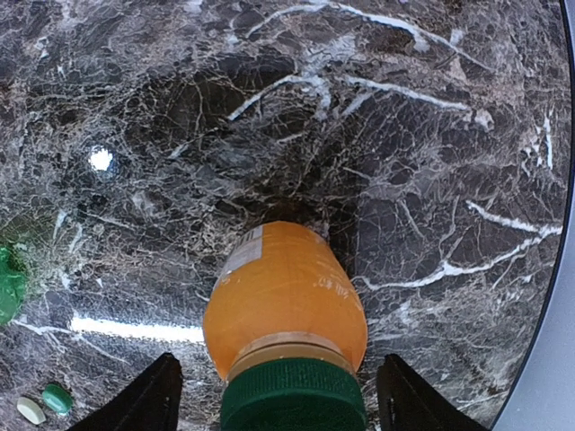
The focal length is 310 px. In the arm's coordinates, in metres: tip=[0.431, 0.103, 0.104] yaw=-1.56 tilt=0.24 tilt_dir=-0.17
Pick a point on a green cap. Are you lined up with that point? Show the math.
Green cap: at (292, 394)
Where the gripper would land: (274, 273)
Error right in the picture: about 0.001 m
Error up in the picture: about 0.019 m (measured in the arm's xy plane; from this camera angle, the point appears below the landing spot)
Picture right, in the arm's axes = (cos(yaw), sin(yaw)) = (cos(-1.56), sin(-1.56)) = (0.011, -1.000)
Picture up, in the arm's axes = (-sin(yaw), cos(yaw)) = (1.000, 0.011)
Move = error right * picture right + error up * picture up = 0.001 * (0.011, -1.000) + 0.019 * (1.000, 0.011) = (0.019, -0.001) m
Target = tip + move = (0.431, 0.103) + (0.019, -0.001) = (0.450, 0.102) m
Distance to move = sqrt(0.019^2 + (-0.001)^2) = 0.019 m
Lined up (within 0.02 m)? 0.019 < 0.02, so yes
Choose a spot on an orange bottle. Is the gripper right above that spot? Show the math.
Orange bottle: at (286, 327)
Where the gripper would land: (274, 273)
Error right in the picture: about 0.001 m
Error up in the picture: about 0.021 m (measured in the arm's xy plane; from this camera angle, the point appears below the landing spot)
Picture right, in the arm's axes = (cos(yaw), sin(yaw)) = (cos(-1.56), sin(-1.56)) = (0.011, -1.000)
Picture up, in the arm's axes = (-sin(yaw), cos(yaw)) = (1.000, 0.011)
Move = error right * picture right + error up * picture up = 0.001 * (0.011, -1.000) + 0.021 * (1.000, 0.011) = (0.021, -0.001) m
Target = tip + move = (0.431, 0.103) + (0.021, -0.001) = (0.452, 0.102) m
Distance to move = sqrt(0.021^2 + (-0.001)^2) = 0.021 m
Lined up (within 0.02 m)? 0.021 >= 0.02, so no
